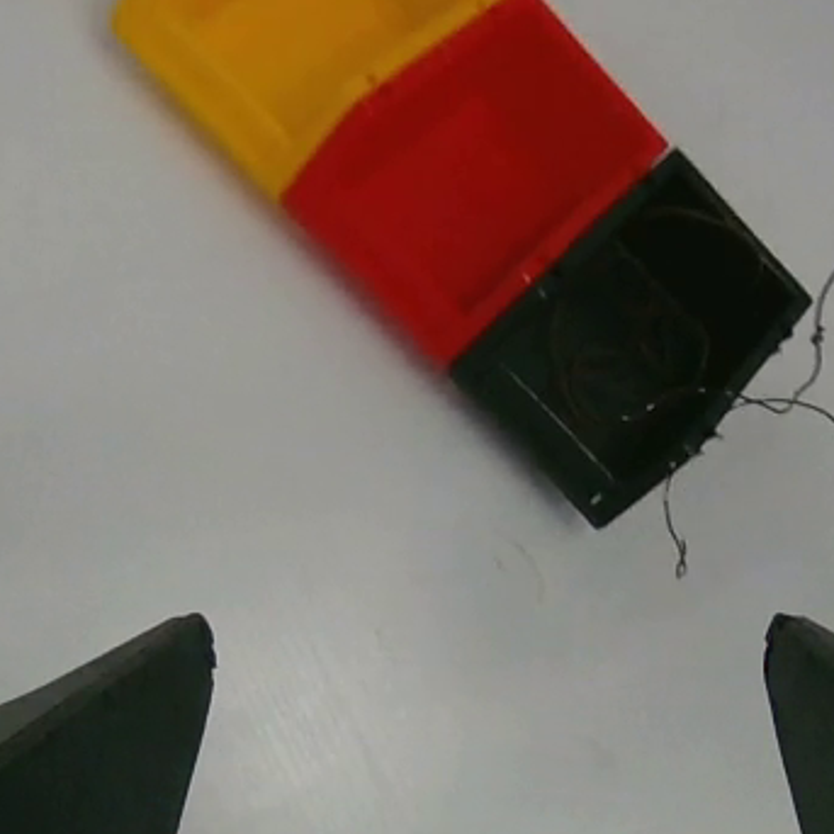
Toward the black open-top plastic bin @ [613, 370], the yellow open-top plastic bin @ [273, 25] needs a camera-frame move of 7.8 in to the right, 7.5 in down and 1.4 in forward.
Vertical direction in the photo, the red open-top plastic bin @ [455, 183] to the black open-top plastic bin @ [613, 370]: down.
The yellow open-top plastic bin @ [273, 25] is placed, relative to the red open-top plastic bin @ [455, 183], to the left in this shot.
